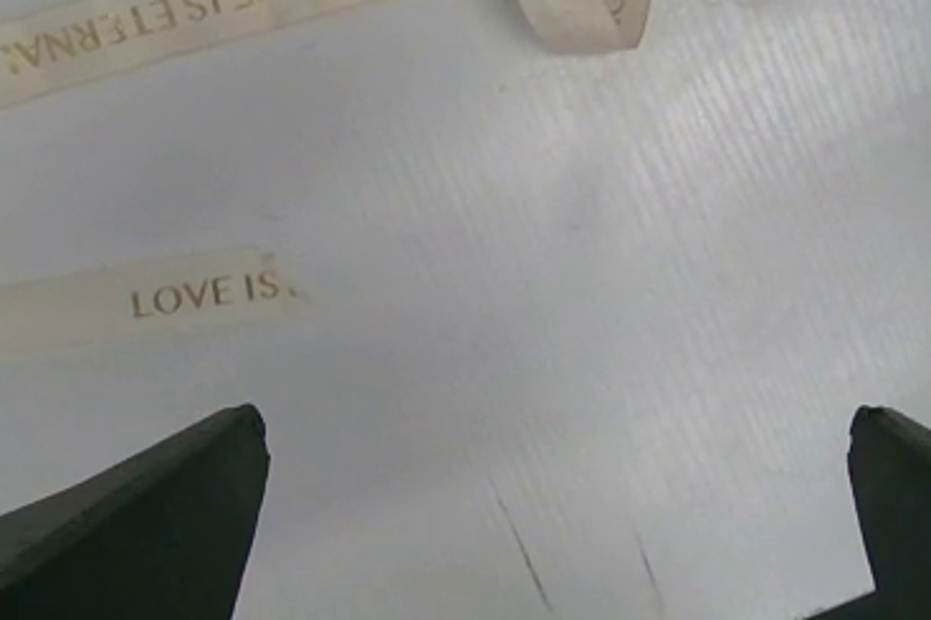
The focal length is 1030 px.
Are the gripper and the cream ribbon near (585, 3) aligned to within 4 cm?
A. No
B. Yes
A
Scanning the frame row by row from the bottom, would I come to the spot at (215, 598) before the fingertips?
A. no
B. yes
B
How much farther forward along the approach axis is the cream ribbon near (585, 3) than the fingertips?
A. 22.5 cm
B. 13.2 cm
A
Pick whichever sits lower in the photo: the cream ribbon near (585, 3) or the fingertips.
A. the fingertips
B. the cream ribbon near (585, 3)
A
